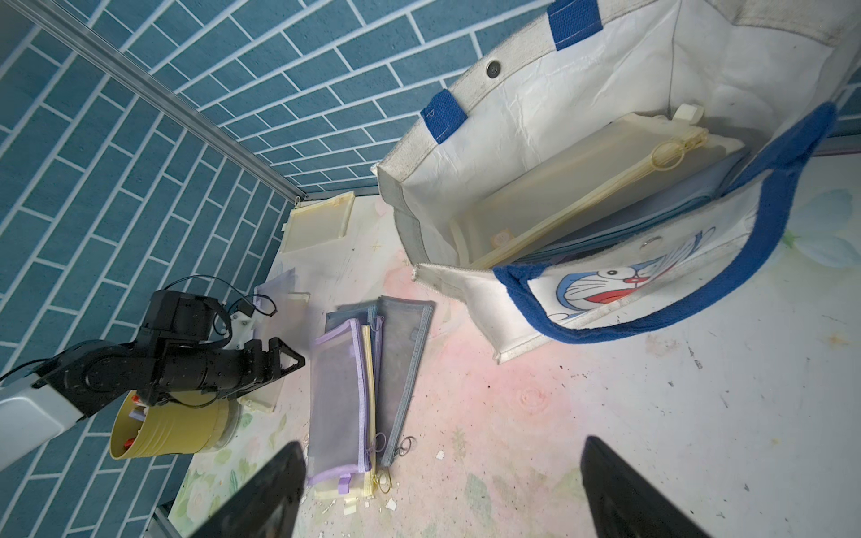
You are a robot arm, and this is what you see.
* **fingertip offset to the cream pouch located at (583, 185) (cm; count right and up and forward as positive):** (+15, +3, +24)
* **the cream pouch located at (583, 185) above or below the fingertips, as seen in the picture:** above
